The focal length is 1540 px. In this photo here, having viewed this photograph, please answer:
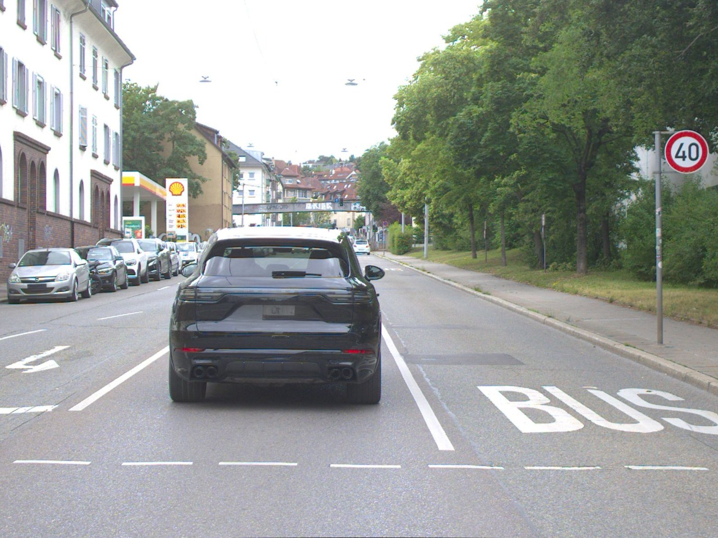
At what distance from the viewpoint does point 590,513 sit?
9.01 metres

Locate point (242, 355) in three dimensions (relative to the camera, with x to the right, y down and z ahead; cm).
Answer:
(-100, 75, 1329)

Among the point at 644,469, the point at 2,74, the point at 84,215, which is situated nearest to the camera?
the point at 644,469

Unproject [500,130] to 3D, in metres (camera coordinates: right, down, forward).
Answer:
(4.35, -4.25, 47.39)

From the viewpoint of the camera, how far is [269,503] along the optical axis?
915 cm

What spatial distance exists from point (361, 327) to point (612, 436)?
7.71 feet

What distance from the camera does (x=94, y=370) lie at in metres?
18.3

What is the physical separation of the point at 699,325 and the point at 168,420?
47.5ft

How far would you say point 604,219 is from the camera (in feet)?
152

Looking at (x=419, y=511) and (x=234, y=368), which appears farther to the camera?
(x=234, y=368)

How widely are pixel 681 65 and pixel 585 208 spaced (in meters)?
21.8

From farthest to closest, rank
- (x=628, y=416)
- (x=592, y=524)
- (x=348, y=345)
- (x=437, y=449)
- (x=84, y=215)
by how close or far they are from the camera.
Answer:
(x=84, y=215)
(x=628, y=416)
(x=348, y=345)
(x=437, y=449)
(x=592, y=524)

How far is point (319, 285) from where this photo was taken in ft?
43.8

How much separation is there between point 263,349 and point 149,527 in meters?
4.85

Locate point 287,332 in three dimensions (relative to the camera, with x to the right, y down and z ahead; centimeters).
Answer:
(-61, 54, 1326)

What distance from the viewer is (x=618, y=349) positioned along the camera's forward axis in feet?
72.9

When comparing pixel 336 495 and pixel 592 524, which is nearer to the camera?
pixel 592 524

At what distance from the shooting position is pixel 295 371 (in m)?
13.2

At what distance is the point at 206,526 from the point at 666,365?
37.5 feet

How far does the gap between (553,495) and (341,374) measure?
13.3ft

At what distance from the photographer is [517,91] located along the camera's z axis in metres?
43.4

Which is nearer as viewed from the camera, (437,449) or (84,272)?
(437,449)

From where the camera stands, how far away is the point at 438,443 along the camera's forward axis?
39.4 ft
